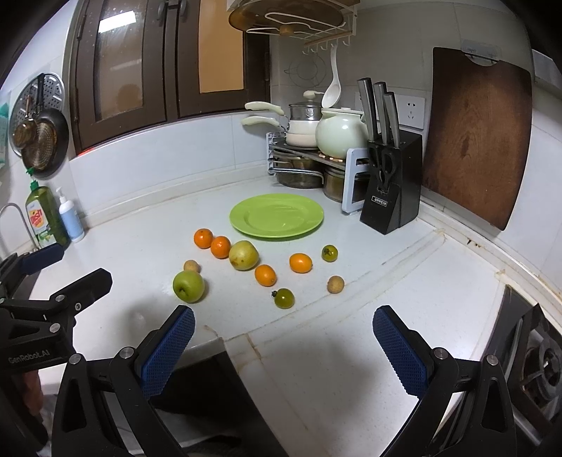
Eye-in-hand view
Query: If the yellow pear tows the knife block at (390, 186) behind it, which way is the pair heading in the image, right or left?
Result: Left.
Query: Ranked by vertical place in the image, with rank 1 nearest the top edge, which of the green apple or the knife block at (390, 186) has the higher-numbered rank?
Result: The green apple.
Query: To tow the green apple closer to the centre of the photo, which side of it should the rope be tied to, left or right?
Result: Right.
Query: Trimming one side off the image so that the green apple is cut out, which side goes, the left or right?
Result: Left.
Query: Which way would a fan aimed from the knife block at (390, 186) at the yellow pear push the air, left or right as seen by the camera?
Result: Left.
